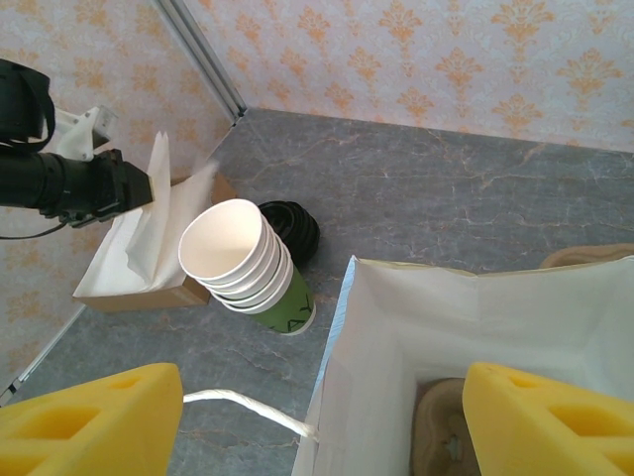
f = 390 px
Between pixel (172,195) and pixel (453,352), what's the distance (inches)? 20.0 inches
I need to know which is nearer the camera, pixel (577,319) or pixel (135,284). pixel (577,319)
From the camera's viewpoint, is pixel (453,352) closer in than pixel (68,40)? yes
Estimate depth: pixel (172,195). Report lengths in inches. 24.6 inches
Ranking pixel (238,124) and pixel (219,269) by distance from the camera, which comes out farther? pixel (238,124)
